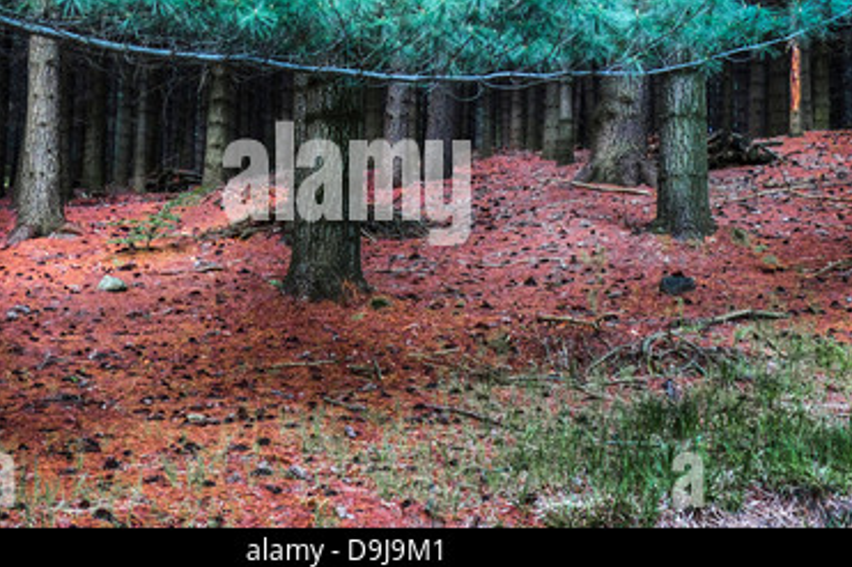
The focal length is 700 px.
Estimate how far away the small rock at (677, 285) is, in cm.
650.0
